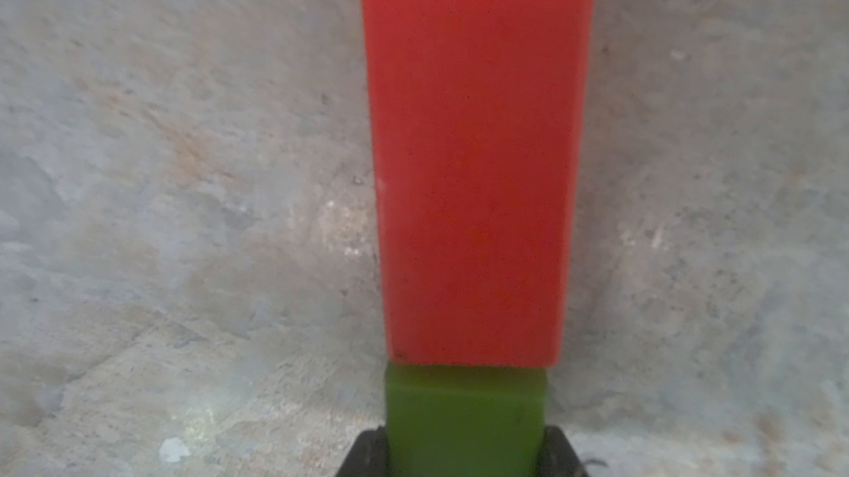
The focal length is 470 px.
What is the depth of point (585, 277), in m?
0.090
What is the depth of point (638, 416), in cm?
10.1
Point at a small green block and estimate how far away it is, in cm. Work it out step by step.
Location: (462, 414)
Edges: (387, 438), (541, 444)
Size in the image = √((541 - 387)² + (444 - 438)²) = 154 px
Actual size ≈ 2.9 cm
Distance from the camera = focal length · actual size / size in the image = 470 · 2.9 / 154 = 8.9 cm
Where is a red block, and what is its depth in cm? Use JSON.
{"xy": [480, 205], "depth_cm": 6.8}
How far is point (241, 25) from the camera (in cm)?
7.8
